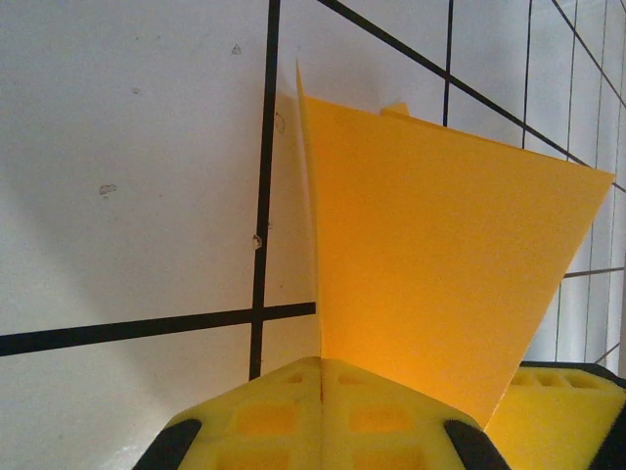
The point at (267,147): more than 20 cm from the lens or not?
no
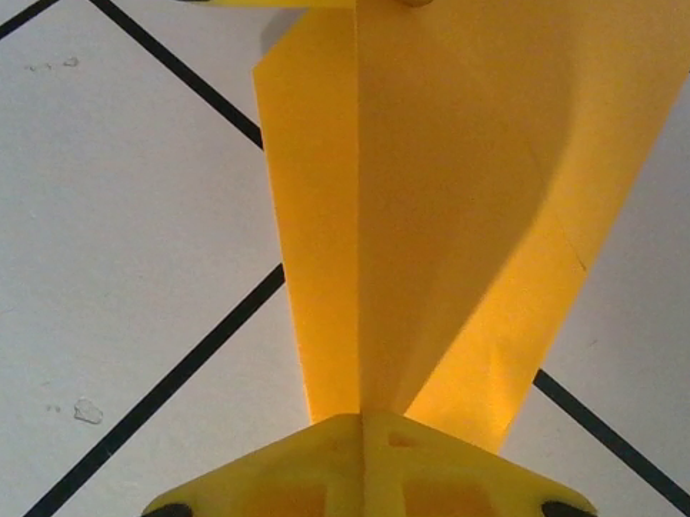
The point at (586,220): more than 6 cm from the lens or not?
yes
